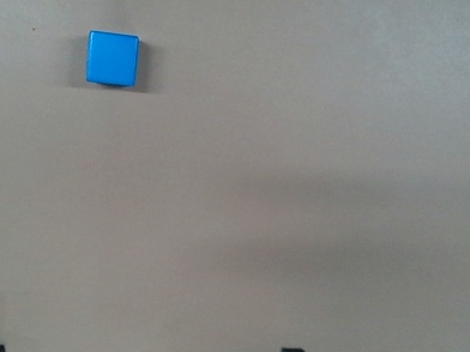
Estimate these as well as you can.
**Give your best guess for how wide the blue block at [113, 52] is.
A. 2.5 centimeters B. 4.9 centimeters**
B

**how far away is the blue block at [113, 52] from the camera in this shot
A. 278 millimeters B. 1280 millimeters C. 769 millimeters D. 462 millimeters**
D

